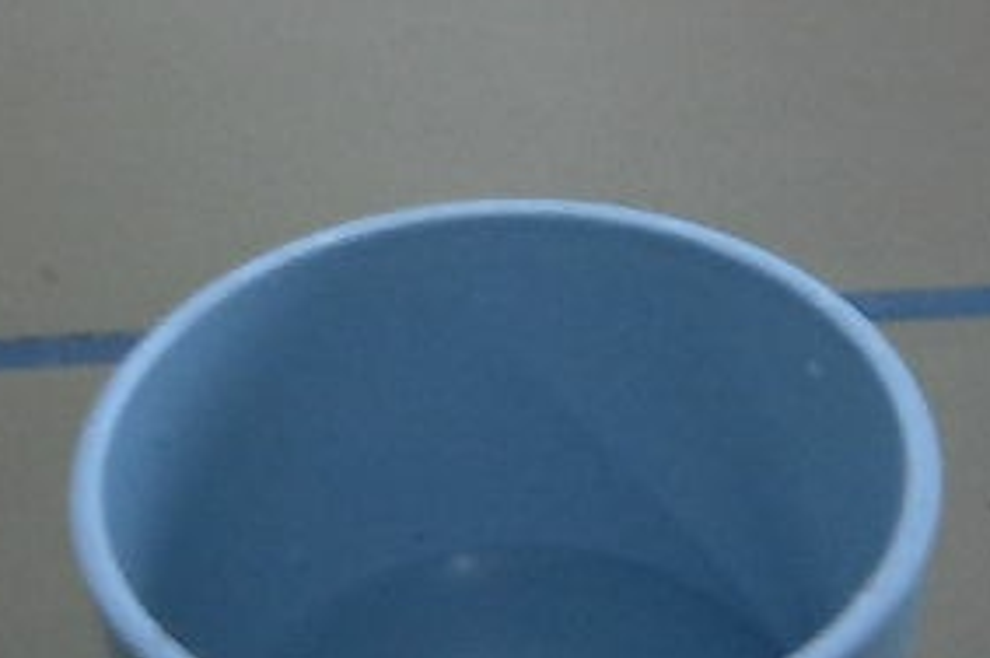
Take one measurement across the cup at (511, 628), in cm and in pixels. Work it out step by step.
Physical size ≈ 6.6 cm
Edges: (106, 628), (911, 628)
Size in the image = 911 - 106 = 805 px
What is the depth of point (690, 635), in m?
0.196
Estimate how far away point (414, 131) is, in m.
0.411
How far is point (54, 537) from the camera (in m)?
0.293
